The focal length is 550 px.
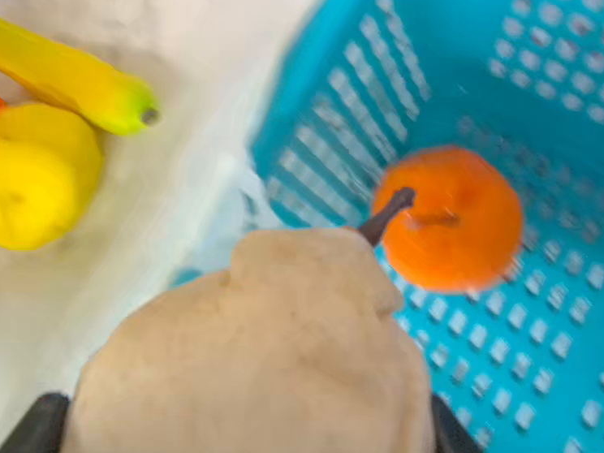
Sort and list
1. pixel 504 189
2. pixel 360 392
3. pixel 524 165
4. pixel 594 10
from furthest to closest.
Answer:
pixel 524 165
pixel 504 189
pixel 594 10
pixel 360 392

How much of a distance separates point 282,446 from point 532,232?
8.20 inches

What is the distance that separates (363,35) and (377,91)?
32 millimetres

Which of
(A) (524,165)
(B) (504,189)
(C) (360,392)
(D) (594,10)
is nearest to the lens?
(C) (360,392)

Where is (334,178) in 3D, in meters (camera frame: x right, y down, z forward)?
(0.012, -0.019, 0.220)

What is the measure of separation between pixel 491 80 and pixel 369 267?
194 mm

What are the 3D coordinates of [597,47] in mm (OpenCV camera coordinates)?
(109, -64, 208)

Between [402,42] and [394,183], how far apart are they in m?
0.054

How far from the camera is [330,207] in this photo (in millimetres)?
228

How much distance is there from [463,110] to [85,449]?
9.10 inches

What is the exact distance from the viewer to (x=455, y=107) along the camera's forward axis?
265 millimetres

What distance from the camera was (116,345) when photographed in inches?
3.19

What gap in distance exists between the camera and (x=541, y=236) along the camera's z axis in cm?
25.4

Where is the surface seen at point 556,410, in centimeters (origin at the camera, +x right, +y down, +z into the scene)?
(9.8, 6.4, 24.6)

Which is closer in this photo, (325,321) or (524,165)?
(325,321)

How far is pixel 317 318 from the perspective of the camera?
0.084m

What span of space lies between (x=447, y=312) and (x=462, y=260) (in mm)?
42

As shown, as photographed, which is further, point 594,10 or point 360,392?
point 594,10

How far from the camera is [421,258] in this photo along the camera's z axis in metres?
0.223

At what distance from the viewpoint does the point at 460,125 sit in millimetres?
265

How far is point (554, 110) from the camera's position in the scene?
0.818ft

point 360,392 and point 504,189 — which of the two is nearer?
point 360,392

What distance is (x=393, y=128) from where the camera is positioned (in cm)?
24.8
